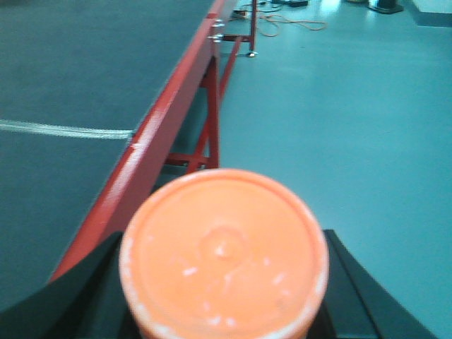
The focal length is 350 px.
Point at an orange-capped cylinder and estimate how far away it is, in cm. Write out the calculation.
Position in the image: (222, 251)
Edges: (120, 253), (327, 253)
Size in the image = 327 - 120 = 207 px
Real size: about 5.4 cm
Distance = focal length * real size / size in the image = 350 * 5.4 / 207 = 9.1 cm
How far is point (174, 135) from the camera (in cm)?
64.8
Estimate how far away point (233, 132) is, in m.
1.900
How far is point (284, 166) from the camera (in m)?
1.691
